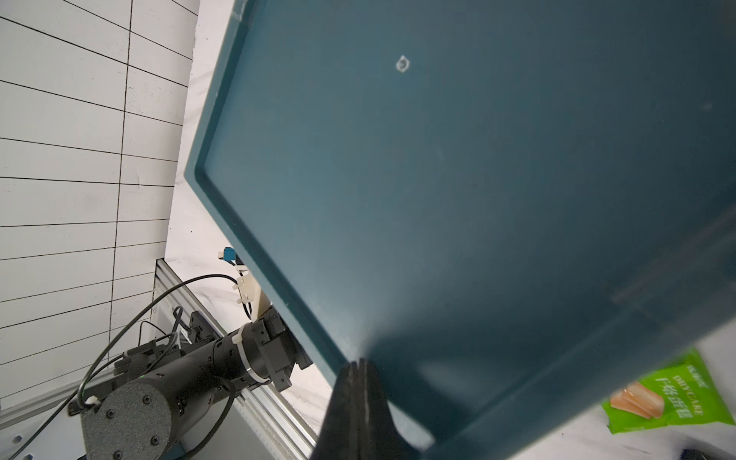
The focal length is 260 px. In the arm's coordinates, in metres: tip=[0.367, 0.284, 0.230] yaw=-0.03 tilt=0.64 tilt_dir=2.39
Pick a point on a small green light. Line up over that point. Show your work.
Small green light: at (142, 376)
Spot straight below the gripper: (368, 368)
Gap right in the picture ≈ -0.165 m
Gap up in the picture ≈ -0.047 m
Picture right, in the arm's axes = (cos(yaw), sin(yaw)) = (cos(-0.03), sin(-0.03)) = (1.000, -0.030)
Picture up, in the arm's axes = (-sin(yaw), cos(yaw)) = (0.030, 1.000)
Move = gap right * picture right + gap up * picture up = -0.165 * (1.000, -0.030) + (-0.047) * (0.030, 1.000) = (-0.166, -0.042) m
New position = tip + move = (0.367, 0.284) + (-0.166, -0.042) = (0.201, 0.242) m
Length of the move = sqrt((-0.166)^2 + (-0.042)^2) = 0.171 m
Already lined up (within 0.02 m)? 0.171 >= 0.02, so no
